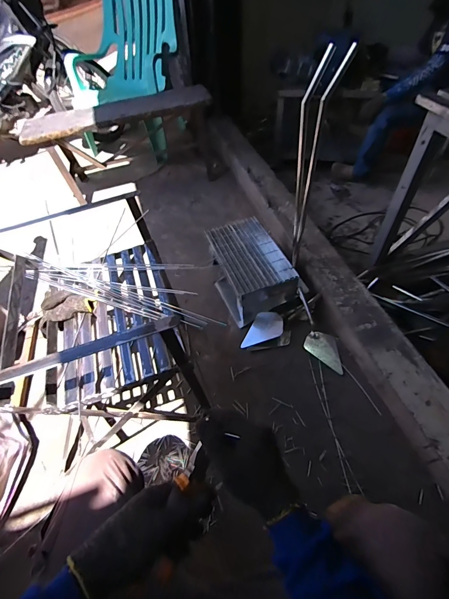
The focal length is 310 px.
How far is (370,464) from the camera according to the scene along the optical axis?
855mm

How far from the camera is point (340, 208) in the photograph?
6.712 feet

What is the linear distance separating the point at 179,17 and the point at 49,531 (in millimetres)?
2417

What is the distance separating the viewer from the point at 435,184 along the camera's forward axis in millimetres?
2022

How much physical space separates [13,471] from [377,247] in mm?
1517

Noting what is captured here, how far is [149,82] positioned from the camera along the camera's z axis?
73.23 inches

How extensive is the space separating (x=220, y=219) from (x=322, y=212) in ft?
2.486

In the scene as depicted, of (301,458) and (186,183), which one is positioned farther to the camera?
(186,183)

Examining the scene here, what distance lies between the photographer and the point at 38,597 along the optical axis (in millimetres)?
300

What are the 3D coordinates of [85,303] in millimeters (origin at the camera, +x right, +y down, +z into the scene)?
(-331, 8, 746)

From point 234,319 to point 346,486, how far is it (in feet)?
2.094

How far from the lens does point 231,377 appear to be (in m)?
1.060

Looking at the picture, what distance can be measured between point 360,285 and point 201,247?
0.738 metres

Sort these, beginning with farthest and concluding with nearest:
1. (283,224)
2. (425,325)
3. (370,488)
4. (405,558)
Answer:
(283,224)
(425,325)
(370,488)
(405,558)

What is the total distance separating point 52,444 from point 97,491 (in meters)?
0.552

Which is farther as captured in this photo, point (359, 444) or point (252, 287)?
point (252, 287)

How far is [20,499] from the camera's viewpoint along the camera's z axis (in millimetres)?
877

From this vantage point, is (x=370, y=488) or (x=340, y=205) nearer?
(x=370, y=488)

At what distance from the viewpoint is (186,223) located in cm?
165.6

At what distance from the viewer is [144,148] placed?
1975 millimetres

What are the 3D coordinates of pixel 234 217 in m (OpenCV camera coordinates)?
(0.052, -0.435, 1.664)

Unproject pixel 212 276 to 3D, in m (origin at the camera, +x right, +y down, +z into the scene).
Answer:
(-0.053, -0.098, 1.362)

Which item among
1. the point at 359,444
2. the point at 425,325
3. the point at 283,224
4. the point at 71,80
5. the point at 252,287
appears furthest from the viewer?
the point at 71,80
